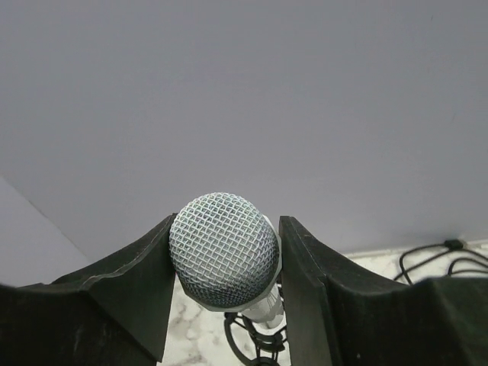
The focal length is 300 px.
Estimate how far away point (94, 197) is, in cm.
48.7
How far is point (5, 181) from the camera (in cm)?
44.4
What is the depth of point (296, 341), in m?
0.102
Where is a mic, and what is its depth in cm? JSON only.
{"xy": [224, 244], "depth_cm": 12.0}
